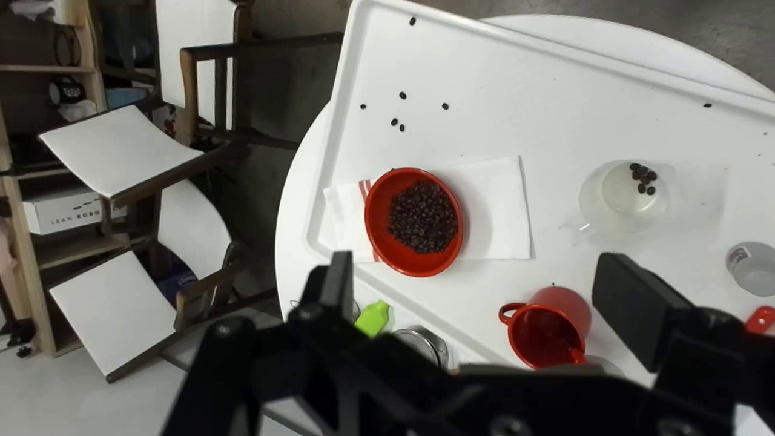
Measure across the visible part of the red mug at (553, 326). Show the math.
Real span: about 10.3 cm
Edge pixels: (508, 332), (590, 322)
Span in pixels = sqrt((590 - 508)^2 + (332 - 322)^2) = 83 px
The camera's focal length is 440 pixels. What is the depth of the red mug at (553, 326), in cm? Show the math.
Distance = focal length * real span / span in pixels = 440 * 10.3 / 83 = 54.6 cm
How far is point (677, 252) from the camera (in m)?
0.51
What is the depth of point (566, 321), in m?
0.60
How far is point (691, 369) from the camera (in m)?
0.09
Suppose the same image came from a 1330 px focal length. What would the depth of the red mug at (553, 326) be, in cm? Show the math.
Distance = focal length * real span / span in pixels = 1330 * 10.3 / 83 = 165.0 cm
